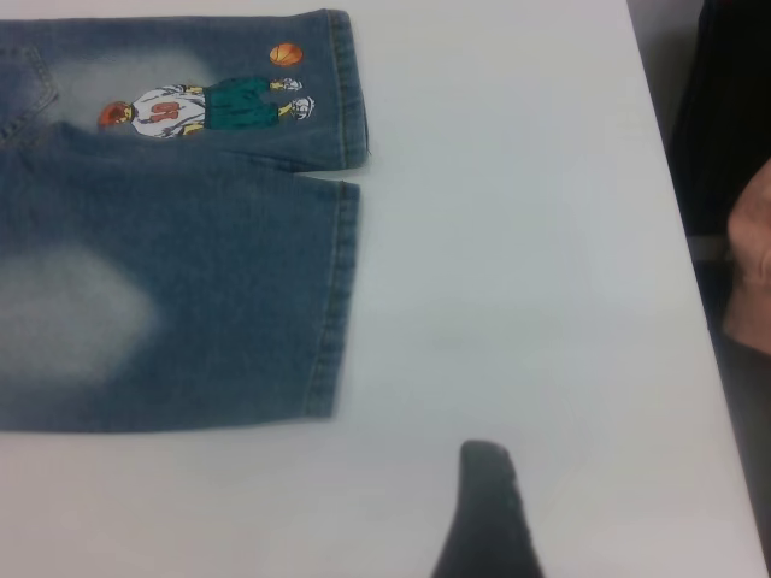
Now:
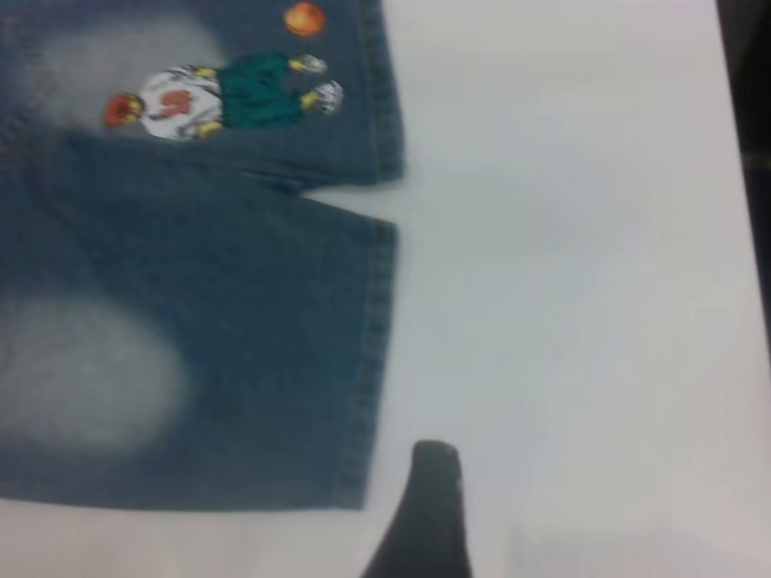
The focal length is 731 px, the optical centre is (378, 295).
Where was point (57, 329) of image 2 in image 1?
[36, 278]
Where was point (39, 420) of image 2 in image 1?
[7, 356]
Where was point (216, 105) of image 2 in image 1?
[201, 113]
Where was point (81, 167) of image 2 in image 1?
[76, 148]
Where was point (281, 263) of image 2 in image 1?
[253, 224]
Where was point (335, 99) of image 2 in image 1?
[309, 109]
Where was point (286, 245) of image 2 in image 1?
[259, 210]
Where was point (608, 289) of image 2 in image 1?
[552, 245]
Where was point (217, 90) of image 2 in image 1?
[203, 102]
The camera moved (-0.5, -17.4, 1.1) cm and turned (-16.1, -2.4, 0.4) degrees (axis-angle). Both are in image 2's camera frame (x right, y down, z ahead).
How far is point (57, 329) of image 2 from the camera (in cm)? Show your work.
In image 1: (36, 278)
Lens distortion: small
Without the rotation = (36, 278) rotated by (16.1, 2.4, -0.4) degrees = (57, 70)
Parallax in y = 70 − 329 = -259 px
Pixels from centre = 70 − 295 = -225 px
Depth = (focal length × move down − pixels from centre × move ahead) ÷ parallax = (731 × (-17.4) − (-225) × 1.1) ÷ (-259) = (-12719.4 − (-247.5)) ÷ (-259) = -12471.9 ÷ (-259) = 48.2 cm
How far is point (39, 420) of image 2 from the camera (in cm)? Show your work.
In image 1: (7, 356)
Lens distortion: small
Without the rotation = (7, 356) rotated by (16.1, 2.4, -0.4) degrees = (39, 152)
Parallax in y = 152 − 420 = -268 px
Pixels from centre = 152 − 295 = -143 px
Depth = (focal length × move down − pixels from centre × move ahead) ÷ parallax = (731 × (-17.4) − (-143) × 1.1) ÷ (-268) = (-12719.4 − (-157.3)) ÷ (-268) = -12562.1 ÷ (-268) = 46.9 cm
